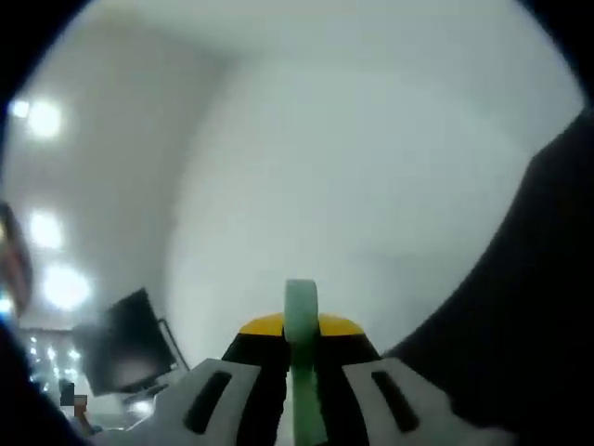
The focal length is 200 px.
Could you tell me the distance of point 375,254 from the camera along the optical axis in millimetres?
509

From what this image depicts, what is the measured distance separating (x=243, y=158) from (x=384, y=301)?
775mm

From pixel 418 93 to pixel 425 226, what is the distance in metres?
0.383

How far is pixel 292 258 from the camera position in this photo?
66.8 cm

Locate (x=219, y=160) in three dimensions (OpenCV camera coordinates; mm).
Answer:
(-412, -327, 919)

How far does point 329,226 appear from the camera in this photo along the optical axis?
0.590 metres

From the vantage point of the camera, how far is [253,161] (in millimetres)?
774

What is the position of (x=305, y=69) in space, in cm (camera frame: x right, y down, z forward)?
(2.5, -61.9, 61.1)

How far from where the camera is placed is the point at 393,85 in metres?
0.434

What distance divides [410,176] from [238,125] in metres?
0.791

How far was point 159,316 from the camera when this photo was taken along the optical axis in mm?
1688

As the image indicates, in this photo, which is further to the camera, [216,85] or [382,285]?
[216,85]

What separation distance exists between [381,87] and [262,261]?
75.0 cm

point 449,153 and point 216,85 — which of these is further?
point 216,85

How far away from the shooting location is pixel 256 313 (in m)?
0.778

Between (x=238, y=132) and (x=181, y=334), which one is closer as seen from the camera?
(x=238, y=132)

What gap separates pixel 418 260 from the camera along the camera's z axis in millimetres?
440
